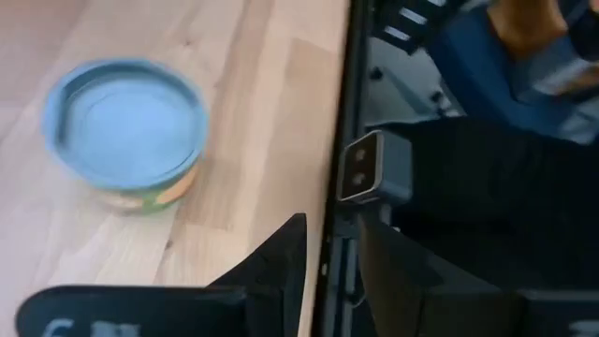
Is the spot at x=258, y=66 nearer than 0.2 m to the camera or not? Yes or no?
no

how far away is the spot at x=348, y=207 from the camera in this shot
0.212 m

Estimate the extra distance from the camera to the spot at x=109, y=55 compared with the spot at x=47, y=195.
0.037 m

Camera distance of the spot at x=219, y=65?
0.225 m

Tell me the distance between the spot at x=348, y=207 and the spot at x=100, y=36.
0.201 m

